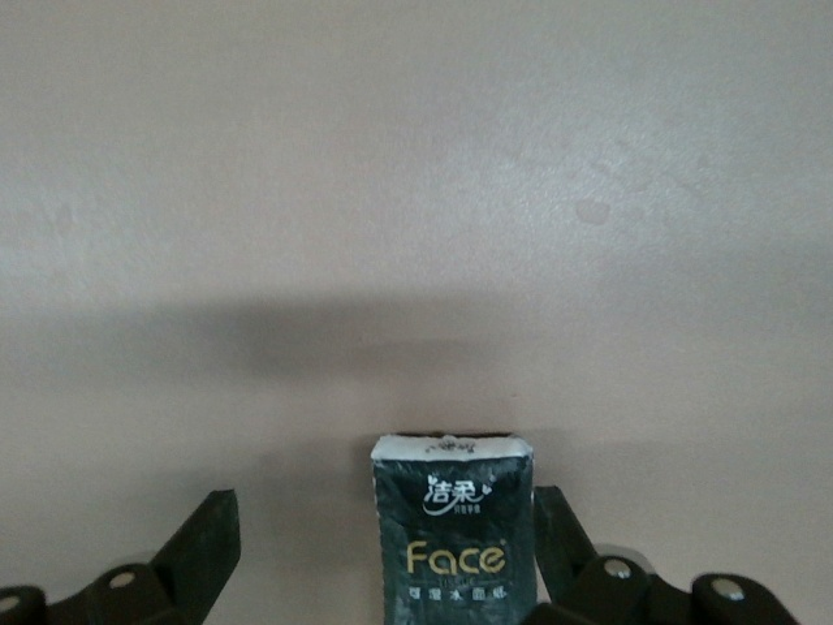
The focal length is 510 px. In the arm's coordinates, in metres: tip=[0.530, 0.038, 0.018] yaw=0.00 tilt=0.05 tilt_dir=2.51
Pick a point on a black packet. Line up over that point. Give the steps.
Black packet: at (452, 534)
Spot straight below the gripper: (386, 497)
Gap right in the picture ≈ 0.021 m
Gap up in the picture ≈ -0.010 m
Picture right, in the arm's axes = (cos(yaw), sin(yaw)) = (cos(0.00), sin(0.00)) = (1.000, 0.000)
Picture up, in the arm's axes = (-sin(yaw), cos(yaw)) = (0.000, 1.000)
Move = gap right × picture right + gap up × picture up = 0.021 × (1.000, 0.000) + (-0.010) × (0.000, 1.000) = (0.021, -0.010) m
New position = tip + move = (0.530, 0.038) + (0.021, -0.010) = (0.551, 0.028) m
Length of the move = √(0.021² + (-0.010)²) = 0.023 m
Already lined up (within 0.02 m)? 0.023 ≥ 0.02, so no
